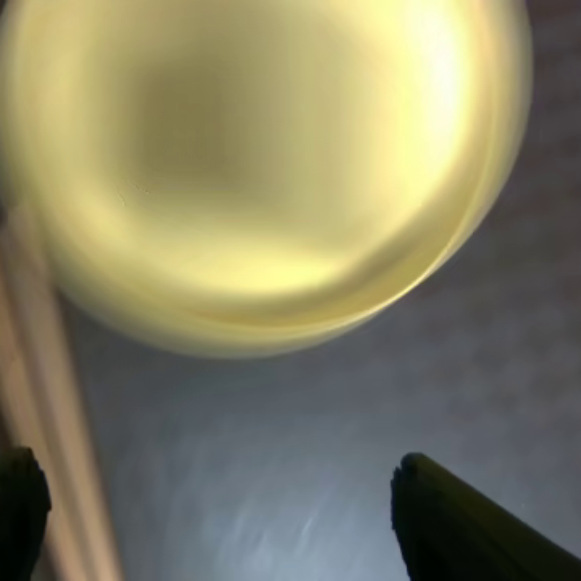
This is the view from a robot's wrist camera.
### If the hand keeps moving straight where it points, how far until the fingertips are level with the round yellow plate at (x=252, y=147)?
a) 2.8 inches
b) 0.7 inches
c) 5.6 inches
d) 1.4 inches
c) 5.6 inches

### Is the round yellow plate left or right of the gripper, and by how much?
0.5 inches right

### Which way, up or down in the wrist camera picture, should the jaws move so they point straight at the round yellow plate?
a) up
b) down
a) up

